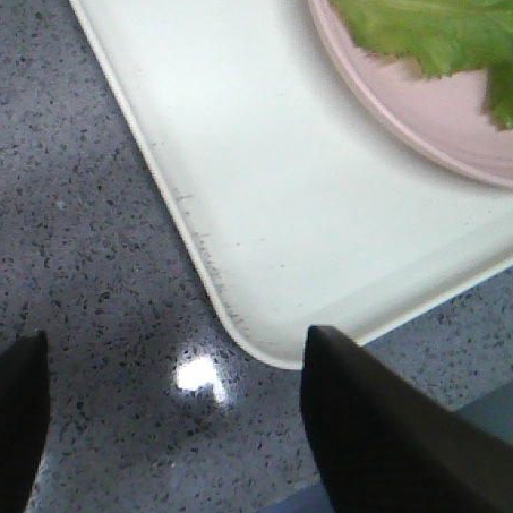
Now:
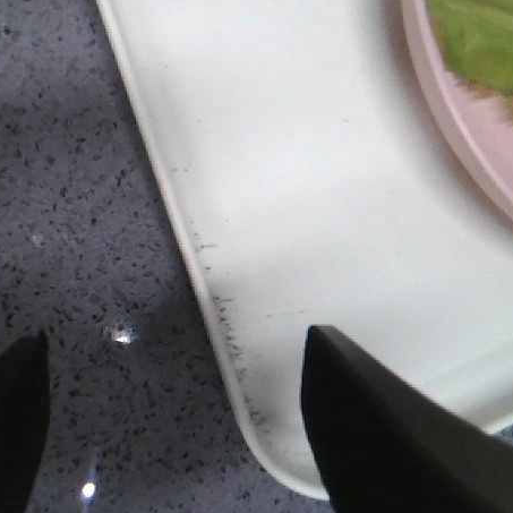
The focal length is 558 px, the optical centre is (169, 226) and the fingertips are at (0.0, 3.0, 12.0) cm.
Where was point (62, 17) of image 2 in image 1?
[62, 46]
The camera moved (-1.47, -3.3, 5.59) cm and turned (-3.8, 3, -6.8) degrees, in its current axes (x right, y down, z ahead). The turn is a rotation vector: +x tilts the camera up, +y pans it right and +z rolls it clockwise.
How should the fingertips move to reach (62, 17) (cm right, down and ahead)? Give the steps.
In image 1: (62, 46)
Lens distortion: small
With the camera's turn undone = (62, 46) rotated by (3.8, -3, 6.8) degrees = (54, -12)
Parallax in y = -12 − 17 = -29 px
Pixels from centre = -12 − 226 = -238 px
Depth = (focal length × move down − pixels from centre × move ahead) / parallax = (558 × (-3.3) − (-238) × 5.59) / (-29) = (-1841.4 − (-1330.42)) / (-29) = -510.98 / (-29) = 17.6 cm
Right of the camera = (x − centre x) × depth / focal length = (62 − 169) × 17.6 / 558 = -3.4 cm
Down from the camera = (y − centre y) × depth / focal length = (17 − 226) × 17.6 / 558 = -6.6 cm
Offset = (right, down, depth) − fingertips = (-3.4, -6.6, 17.6) − (0.0, 3.0, 12.0) = (-3.4, -9.6, 5.6) cm
If I closed now, would that point be between the fingertips? no
